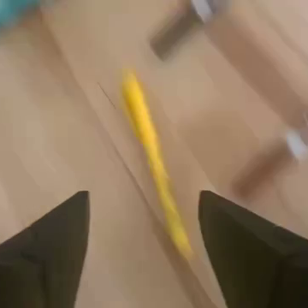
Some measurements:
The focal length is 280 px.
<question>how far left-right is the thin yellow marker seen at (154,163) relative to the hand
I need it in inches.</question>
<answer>I'd say 0.6 in right.</answer>
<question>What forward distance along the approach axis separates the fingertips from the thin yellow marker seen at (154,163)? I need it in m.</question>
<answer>Roughly 0.092 m.</answer>
